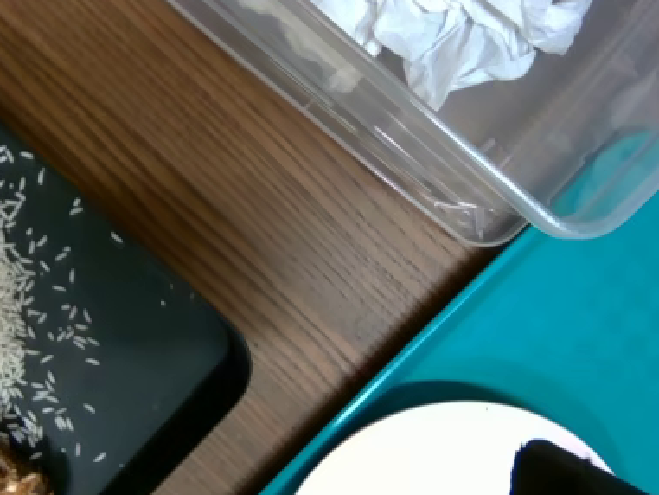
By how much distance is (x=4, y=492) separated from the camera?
0.809ft

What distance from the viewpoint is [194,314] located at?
0.906 feet

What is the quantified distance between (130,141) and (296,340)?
0.424ft

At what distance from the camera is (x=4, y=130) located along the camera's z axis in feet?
0.82

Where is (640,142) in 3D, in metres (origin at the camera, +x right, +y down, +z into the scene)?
(0.105, -0.035, 0.209)

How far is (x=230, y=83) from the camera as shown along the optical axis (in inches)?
10.68

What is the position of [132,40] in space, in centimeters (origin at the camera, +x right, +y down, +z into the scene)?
(-9.5, -10.0, 26.2)

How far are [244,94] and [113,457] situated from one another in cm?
19.6

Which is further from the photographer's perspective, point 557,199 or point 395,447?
point 395,447

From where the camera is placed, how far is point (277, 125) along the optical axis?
0.908ft

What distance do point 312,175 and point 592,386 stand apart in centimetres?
18.4

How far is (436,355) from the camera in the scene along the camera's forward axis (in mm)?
298

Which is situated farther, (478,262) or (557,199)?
(478,262)

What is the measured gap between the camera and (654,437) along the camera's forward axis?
322 mm

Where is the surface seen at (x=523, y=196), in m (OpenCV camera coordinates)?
(0.059, -0.016, 0.186)

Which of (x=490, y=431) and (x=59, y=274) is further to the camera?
(x=490, y=431)

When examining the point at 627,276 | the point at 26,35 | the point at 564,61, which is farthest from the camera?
the point at 627,276

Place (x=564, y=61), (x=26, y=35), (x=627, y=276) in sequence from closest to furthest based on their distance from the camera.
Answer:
(x=26, y=35) → (x=564, y=61) → (x=627, y=276)

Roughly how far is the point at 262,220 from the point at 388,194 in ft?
0.21

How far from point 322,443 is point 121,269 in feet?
0.44

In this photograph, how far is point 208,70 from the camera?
26.9 centimetres

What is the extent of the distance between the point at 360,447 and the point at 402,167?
0.467ft

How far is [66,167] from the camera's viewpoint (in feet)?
0.85
